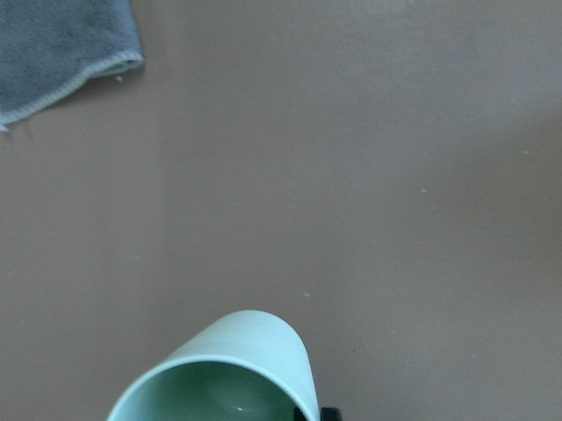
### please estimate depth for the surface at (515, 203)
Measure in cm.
23.1 cm

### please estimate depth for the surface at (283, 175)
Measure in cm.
24.5 cm

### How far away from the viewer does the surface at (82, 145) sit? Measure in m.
0.259 m

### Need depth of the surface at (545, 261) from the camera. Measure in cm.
23.0 cm

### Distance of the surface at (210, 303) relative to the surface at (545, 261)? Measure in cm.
19.8 cm

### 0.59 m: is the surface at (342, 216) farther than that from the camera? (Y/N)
N

